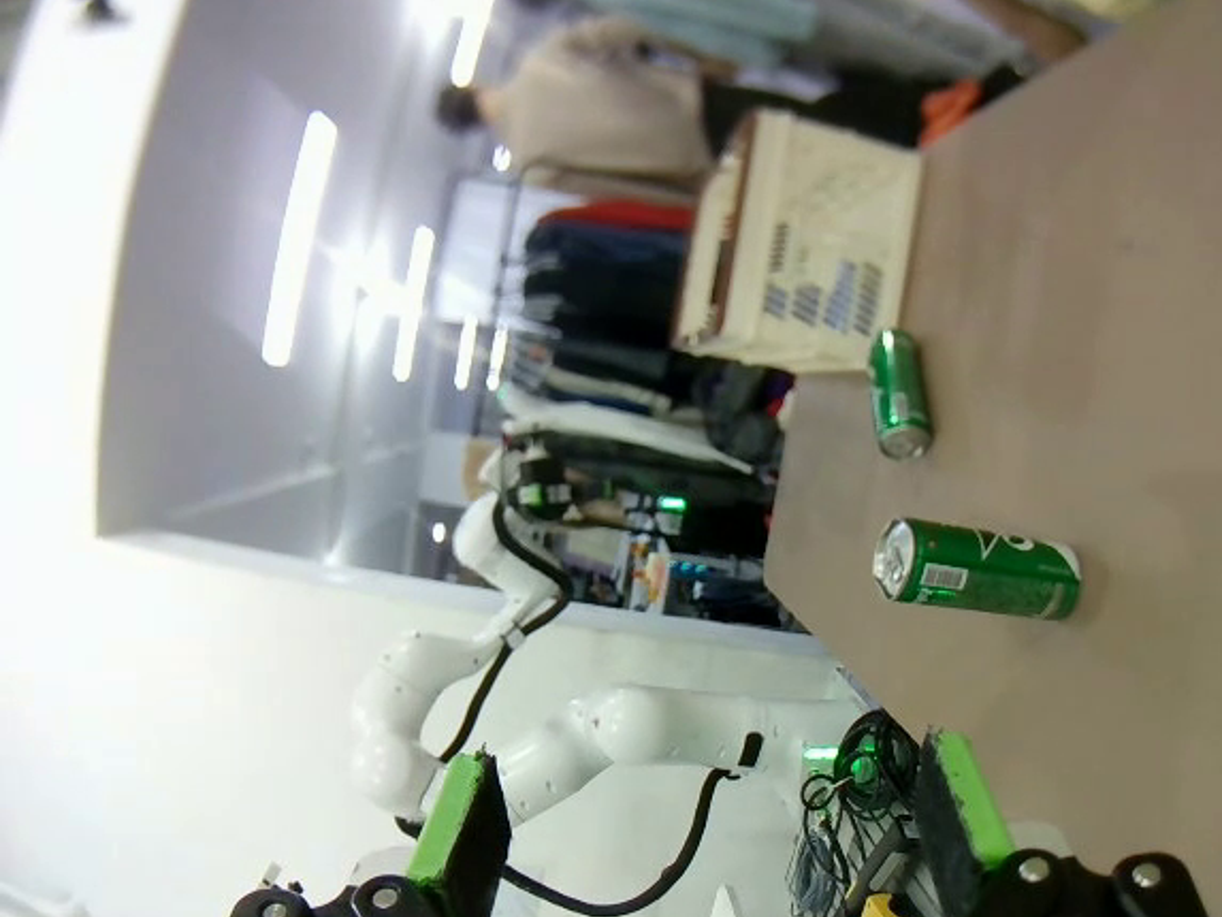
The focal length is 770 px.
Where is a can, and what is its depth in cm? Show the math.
Pixel: (926, 564)
Edges: (971, 608), (983, 530)
Apparent span = sqrt((983 - 971)**2 + (608 - 530)**2) = 79 px
Real span ~ 4.8 cm
Depth = focal length * real span / apparent span = 770 * 4.8 / 79 = 46.8 cm
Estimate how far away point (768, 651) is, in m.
1.927
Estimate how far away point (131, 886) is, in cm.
168.6
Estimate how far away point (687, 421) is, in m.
2.090
